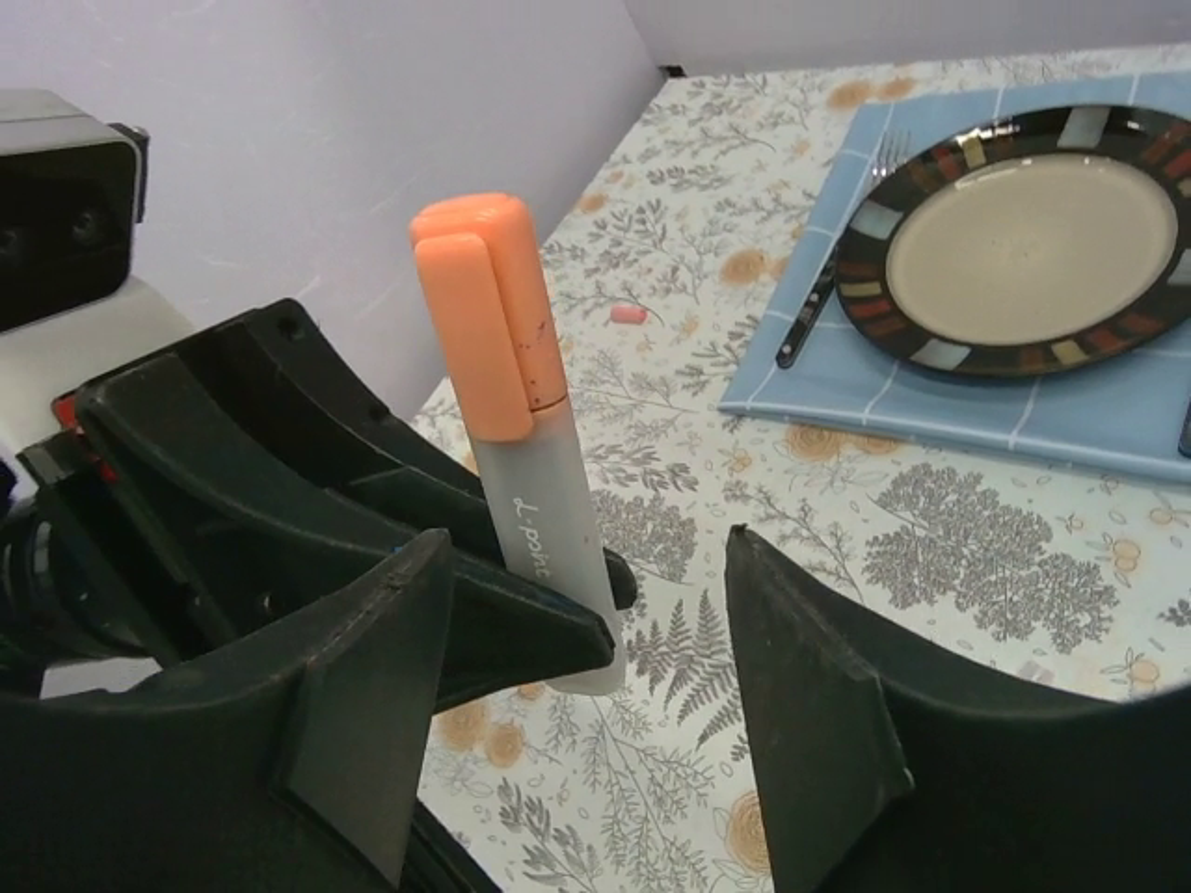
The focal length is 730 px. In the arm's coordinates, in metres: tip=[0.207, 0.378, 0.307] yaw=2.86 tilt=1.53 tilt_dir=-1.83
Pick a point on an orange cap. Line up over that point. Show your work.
Orange cap: at (481, 278)
Going straight down, the gripper lands at: (886, 814)
Gap right in the picture ≈ 0.007 m (measured in the arm's xy plane; from this camera angle, the point appears left of the landing spot)
Gap up in the picture ≈ 0.026 m
Picture right, in the arm's axes = (cos(yaw), sin(yaw)) = (cos(2.86), sin(2.86)) = (-0.961, 0.278)
Picture up, in the arm's axes = (-sin(yaw), cos(yaw)) = (-0.278, -0.961)
Move = gap right * picture right + gap up * picture up = 0.007 * (-0.961, 0.278) + 0.026 * (-0.278, -0.961) = (-0.014, -0.023) m
Goal = tip + move = (0.207, 0.378) + (-0.014, -0.023) = (0.193, 0.355) m
Length of the move = sqrt((-0.014)^2 + (-0.023)^2) = 0.027 m
Already lined up (within 0.02 m)? 0.027 >= 0.02, so no
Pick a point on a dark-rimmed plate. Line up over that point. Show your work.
Dark-rimmed plate: at (1061, 274)
Going straight down, the gripper lands at: (886, 814)
Gap right in the picture ≈ 0.174 m
Gap up in the picture ≈ 0.278 m
Picture right, in the arm's axes = (cos(yaw), sin(yaw)) = (cos(2.86), sin(2.86)) = (-0.961, 0.278)
Picture up, in the arm's axes = (-sin(yaw), cos(yaw)) = (-0.278, -0.961)
Move = gap right * picture right + gap up * picture up = 0.174 * (-0.961, 0.278) + 0.278 * (-0.278, -0.961) = (-0.244, -0.219) m
Goal = tip + move = (0.207, 0.378) + (-0.244, -0.219) = (-0.037, 0.159) m
Length of the move = sqrt((-0.244)^2 + (-0.219)^2) = 0.328 m
Already lined up (within 0.02 m)? 0.328 >= 0.02, so no
